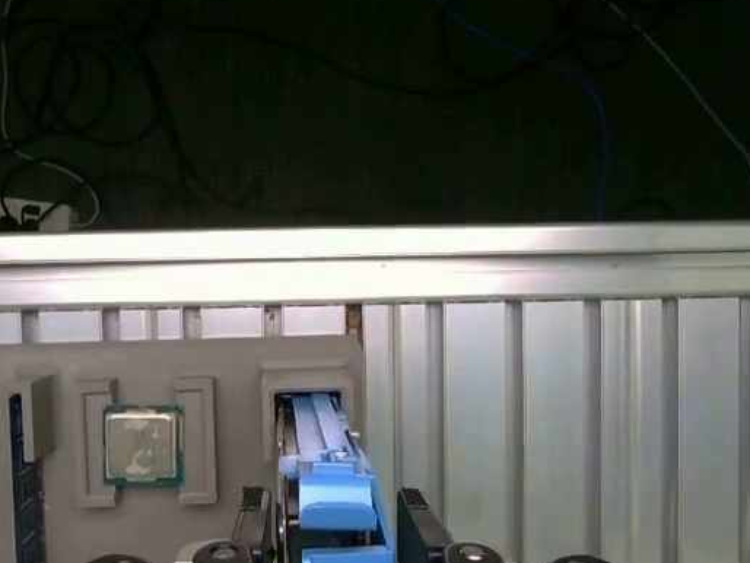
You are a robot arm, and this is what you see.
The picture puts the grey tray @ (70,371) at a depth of 27.4 cm.
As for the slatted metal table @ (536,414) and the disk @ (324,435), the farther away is the slatted metal table.
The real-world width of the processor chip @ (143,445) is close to 3.6 cm.
